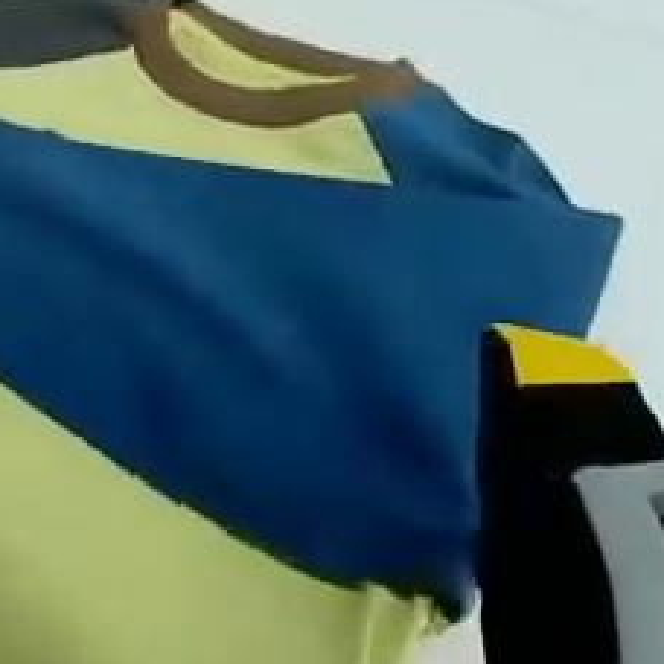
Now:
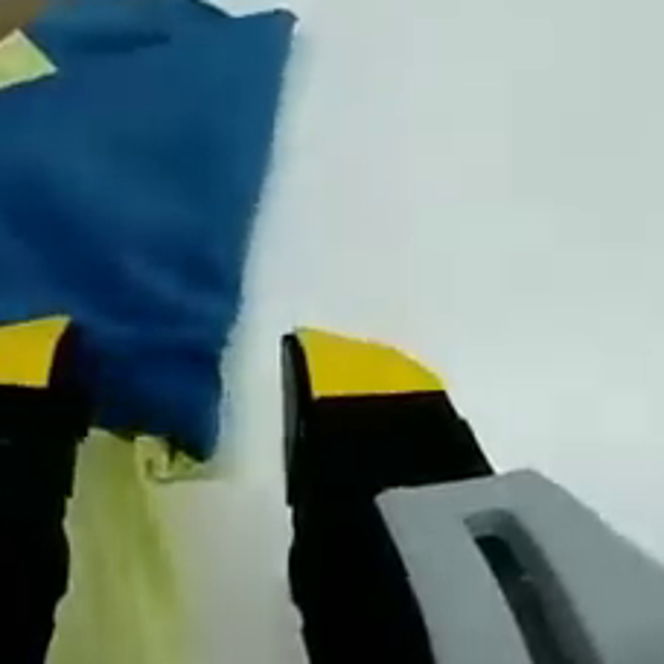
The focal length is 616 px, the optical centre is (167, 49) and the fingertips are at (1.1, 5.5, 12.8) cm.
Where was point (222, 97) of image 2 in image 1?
[554, 296]
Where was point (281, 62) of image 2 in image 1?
[607, 278]
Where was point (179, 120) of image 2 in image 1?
[512, 306]
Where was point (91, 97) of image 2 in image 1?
[425, 235]
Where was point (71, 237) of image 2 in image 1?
[386, 392]
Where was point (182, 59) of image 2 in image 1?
[521, 232]
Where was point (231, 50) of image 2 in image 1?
[565, 243]
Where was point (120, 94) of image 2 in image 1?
[456, 246]
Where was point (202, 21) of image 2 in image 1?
[544, 193]
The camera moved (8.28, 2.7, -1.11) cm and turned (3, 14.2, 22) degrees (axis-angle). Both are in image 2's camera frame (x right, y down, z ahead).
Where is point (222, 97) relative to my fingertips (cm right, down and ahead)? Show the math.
In image 1: (554, 296)
Lens distortion: too large to triangulate
Estimated depth ≈ 19.1 cm
Right of the camera = (x − centre x) × depth / focal length = (222 − 167) × 19.1 / 616 = 1.7 cm
Down from the camera = (y − centre y) × depth / focal length = (97 − 49) × 19.1 / 616 = 1.5 cm
Offset = (right, down, depth) − fingertips = (1.7, 1.5, 19.1) − (1.1, 5.5, 12.8) = (0.6, -4.0, 6.3) cm
Between the fingers? no
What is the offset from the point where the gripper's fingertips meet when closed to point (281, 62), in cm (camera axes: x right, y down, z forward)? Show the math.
In image 1: (607, 278)
Lens distortion: too large to triangulate
Estimated depth ≈ 19.6 cm
Right of the camera = (x − centre x) × depth / focal length = (281 − 167) × 19.6 / 616 = 3.6 cm
Down from the camera = (y − centre y) × depth / focal length = (62 − 49) × 19.6 / 616 = 0.4 cm
Offset = (right, down, depth) − fingertips = (3.6, 0.4, 19.6) − (1.1, 5.5, 12.8) = (2.5, -5.1, 6.8) cm
Between the fingers? no
